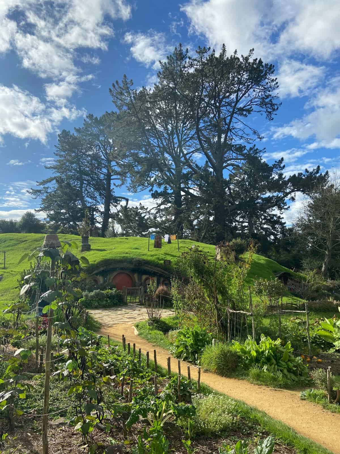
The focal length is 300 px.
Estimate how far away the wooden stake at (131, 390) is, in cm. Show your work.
Endpoints: (131, 378), (129, 402)
Actual size ~ 34.7 cm
Size in pixels = sqrt((131 - 129)**2 + (402 - 378)**2) = 24 px
Distance = focal length * actual size / size in pixels = 300 * 34.7 / 24 = 433.8 cm
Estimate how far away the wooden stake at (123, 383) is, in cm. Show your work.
Endpoints: (123, 374), (121, 395)
Actual size ~ 34.1 cm
Size in pixels = sqrt((123 - 121)**2 + (395 - 374)**2) = 21 px
Distance = focal length * actual size / size in pixels = 300 * 34.1 / 21 = 487.1 cm
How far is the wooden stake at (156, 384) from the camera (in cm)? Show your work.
Endpoints: (155, 375), (156, 395)
Actual size ~ 30.1 cm
Size in pixels = sqrt((156 - 155)**2 + (395 - 375)**2) = 20 px
Distance = focal length * actual size / size in pixels = 300 * 30.1 / 20 = 451.5 cm
